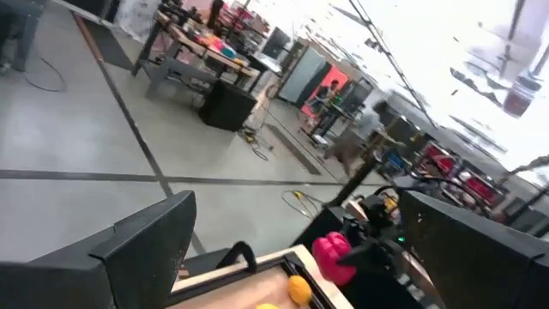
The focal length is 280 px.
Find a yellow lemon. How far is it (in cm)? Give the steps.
Position in the image: (300, 291)
Endpoints: (288, 290), (311, 290)
Size in pixels = 311 - 288 = 23 px
Physical size: about 6.3 cm
Depth = focal length * physical size / size in pixels = 280 * 6.3 / 23 = 76.7 cm
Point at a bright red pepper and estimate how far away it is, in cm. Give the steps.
Position in the image: (330, 245)
Endpoints: (319, 267), (349, 253)
Size in pixels = sqrt((349 - 319)^2 + (267 - 253)^2) = 33 px
Physical size: about 5.7 cm
Depth = focal length * physical size / size in pixels = 280 * 5.7 / 33 = 48.4 cm
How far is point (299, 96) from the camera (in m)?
5.653
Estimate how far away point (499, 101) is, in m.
4.050
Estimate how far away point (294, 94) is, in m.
5.628
